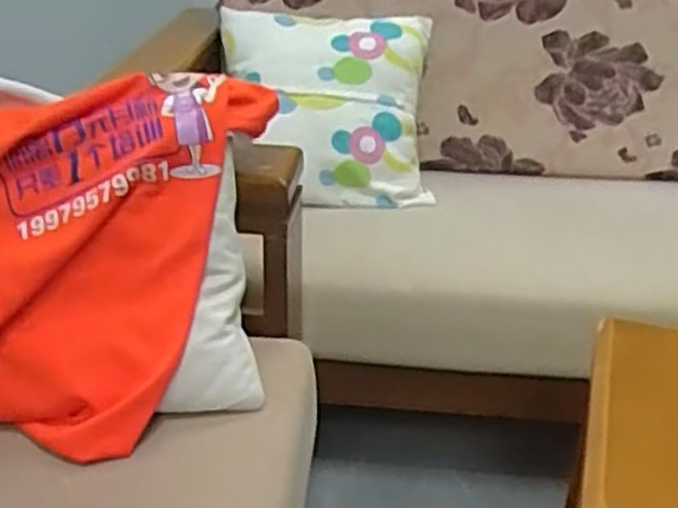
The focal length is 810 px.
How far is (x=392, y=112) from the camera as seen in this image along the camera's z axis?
1361 mm

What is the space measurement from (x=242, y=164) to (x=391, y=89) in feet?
1.755

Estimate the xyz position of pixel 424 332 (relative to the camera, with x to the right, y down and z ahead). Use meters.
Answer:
(0.116, 0.107, 1.108)

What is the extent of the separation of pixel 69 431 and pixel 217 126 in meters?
0.341

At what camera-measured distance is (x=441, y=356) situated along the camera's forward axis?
1.122m

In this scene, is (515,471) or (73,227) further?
(515,471)

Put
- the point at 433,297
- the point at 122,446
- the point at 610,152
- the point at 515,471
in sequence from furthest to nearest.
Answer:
the point at 610,152, the point at 515,471, the point at 433,297, the point at 122,446

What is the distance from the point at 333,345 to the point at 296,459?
0.335 metres

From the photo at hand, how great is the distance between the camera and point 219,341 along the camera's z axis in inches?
32.83

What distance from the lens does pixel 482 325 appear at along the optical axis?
1085mm

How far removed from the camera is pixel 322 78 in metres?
1.345

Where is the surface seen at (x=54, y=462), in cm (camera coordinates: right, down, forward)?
(-28.5, 20.8, 80.1)

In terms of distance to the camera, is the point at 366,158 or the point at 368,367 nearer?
the point at 368,367

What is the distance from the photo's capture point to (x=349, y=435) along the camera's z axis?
140.1 centimetres

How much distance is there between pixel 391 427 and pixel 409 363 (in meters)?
0.279

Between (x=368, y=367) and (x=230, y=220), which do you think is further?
(x=368, y=367)

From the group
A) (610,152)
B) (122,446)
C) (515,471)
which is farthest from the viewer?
(610,152)

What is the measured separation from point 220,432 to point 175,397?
5.9 cm

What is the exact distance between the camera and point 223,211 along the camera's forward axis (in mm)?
846

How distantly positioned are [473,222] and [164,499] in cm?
79.1

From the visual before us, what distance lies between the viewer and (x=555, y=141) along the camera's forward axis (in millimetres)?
1503

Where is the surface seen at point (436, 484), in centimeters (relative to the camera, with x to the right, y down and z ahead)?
(15.2, 36.0, 127.4)

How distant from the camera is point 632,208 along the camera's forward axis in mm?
1447
